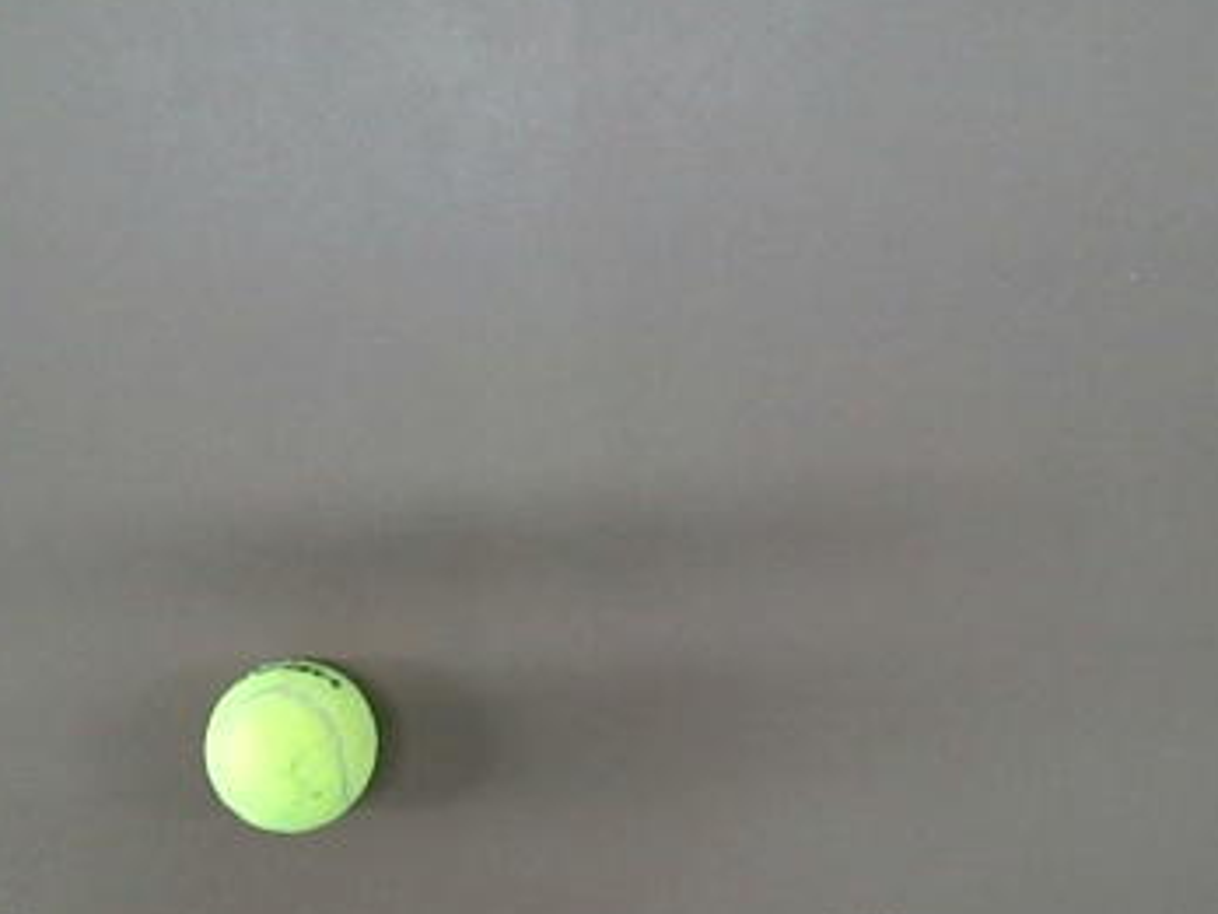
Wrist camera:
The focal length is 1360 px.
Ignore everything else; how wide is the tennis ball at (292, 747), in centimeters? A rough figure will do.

About 7 centimeters.

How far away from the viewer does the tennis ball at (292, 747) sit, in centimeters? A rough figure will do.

About 50 centimeters.

